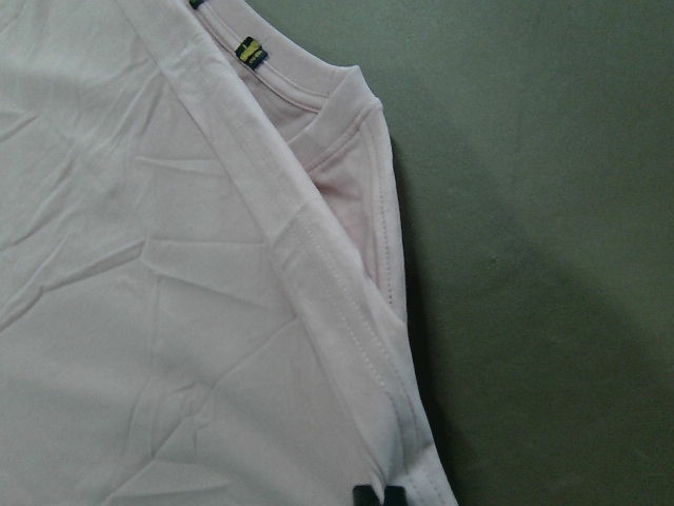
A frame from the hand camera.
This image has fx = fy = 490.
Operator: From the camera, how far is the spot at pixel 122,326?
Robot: about 10.1in
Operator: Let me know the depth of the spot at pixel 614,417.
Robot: about 7.3in
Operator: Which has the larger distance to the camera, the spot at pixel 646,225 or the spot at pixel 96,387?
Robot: the spot at pixel 96,387
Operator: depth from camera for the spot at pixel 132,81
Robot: about 10.8in
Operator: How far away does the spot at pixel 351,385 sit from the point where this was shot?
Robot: about 6.6in
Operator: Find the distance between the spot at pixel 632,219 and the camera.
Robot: about 7.5in
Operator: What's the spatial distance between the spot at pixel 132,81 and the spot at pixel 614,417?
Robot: about 11.3in
